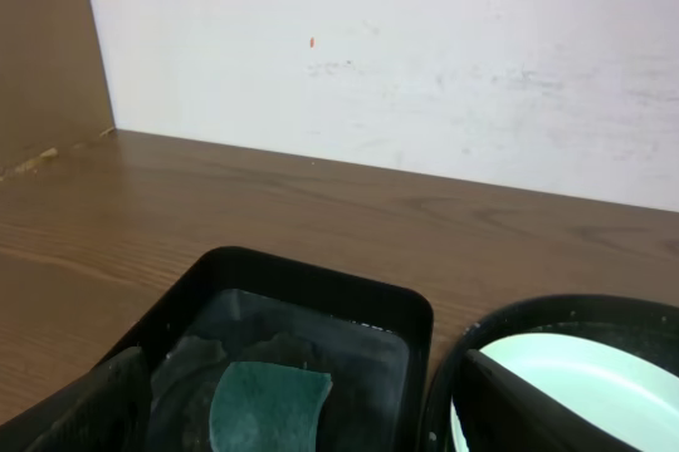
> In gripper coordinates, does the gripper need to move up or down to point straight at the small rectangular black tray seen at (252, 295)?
down
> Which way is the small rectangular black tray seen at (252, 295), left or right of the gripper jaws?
left
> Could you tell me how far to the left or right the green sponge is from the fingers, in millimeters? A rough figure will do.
left 19 mm
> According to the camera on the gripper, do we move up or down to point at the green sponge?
down
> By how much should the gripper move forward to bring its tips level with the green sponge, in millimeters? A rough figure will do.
around 100 mm
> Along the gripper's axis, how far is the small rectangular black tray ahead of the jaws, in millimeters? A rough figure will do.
around 224 mm
